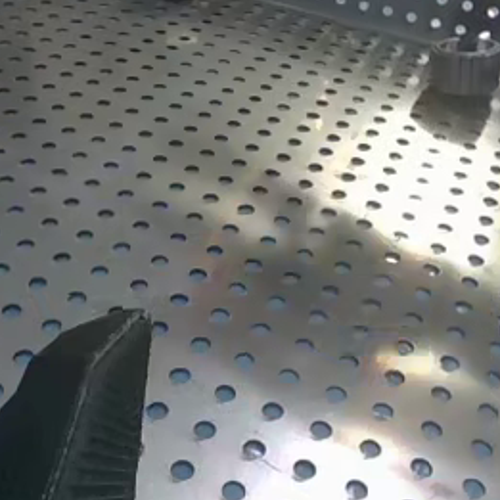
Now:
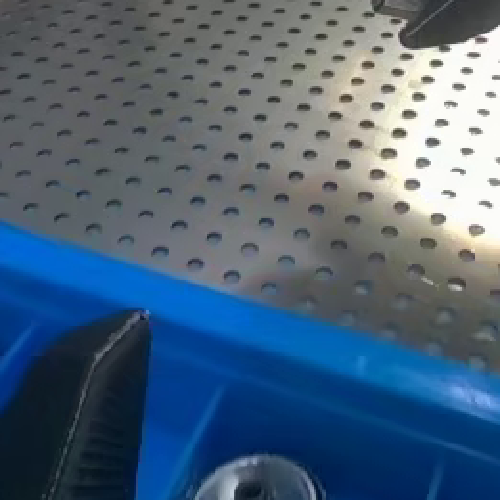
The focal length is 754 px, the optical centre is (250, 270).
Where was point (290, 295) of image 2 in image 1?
hidden
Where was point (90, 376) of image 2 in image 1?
on the gripper
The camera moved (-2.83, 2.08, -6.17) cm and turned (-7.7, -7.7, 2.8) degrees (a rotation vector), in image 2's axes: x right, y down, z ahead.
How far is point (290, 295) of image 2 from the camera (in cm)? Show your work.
Same point in image 1: hidden, so can't triangulate
Depth ≈ 26.7 cm
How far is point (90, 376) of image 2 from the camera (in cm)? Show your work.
Same point in image 1: it moves with the camera, so can't triangulate
Depth ≈ 8.1 cm
